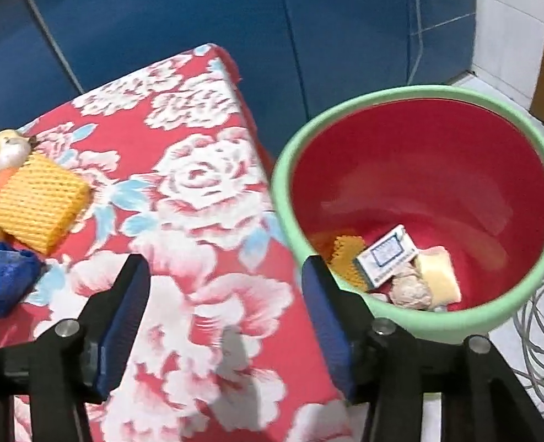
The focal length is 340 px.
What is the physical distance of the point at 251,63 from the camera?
2.233 ft

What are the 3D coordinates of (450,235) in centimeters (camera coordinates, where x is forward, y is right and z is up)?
(42.3, 24.6, -2.6)

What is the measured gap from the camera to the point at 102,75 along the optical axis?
55.0cm

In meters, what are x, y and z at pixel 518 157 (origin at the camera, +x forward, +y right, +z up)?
(0.252, 0.234, 0.048)

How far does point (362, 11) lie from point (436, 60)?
39.5 cm

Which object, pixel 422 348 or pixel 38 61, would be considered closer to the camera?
pixel 422 348

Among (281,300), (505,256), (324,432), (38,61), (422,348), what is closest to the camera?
(422,348)

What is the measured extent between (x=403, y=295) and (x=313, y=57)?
594mm

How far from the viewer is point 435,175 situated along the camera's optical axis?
365 mm

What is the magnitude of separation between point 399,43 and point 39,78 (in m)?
0.91

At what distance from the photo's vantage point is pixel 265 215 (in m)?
0.23

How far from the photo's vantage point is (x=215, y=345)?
0.18 metres

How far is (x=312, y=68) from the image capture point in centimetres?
76.0

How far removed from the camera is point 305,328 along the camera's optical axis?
18.0 centimetres

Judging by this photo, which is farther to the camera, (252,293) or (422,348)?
(252,293)

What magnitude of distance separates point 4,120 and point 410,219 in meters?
0.76

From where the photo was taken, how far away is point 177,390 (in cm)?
16.9

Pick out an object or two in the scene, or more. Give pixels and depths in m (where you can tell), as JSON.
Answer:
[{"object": "small printed box", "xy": [387, 254], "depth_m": 0.440}, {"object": "red floral cloth", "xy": [198, 251], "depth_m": 0.223}, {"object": "yellow foam-net sleeve", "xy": [38, 201]}]
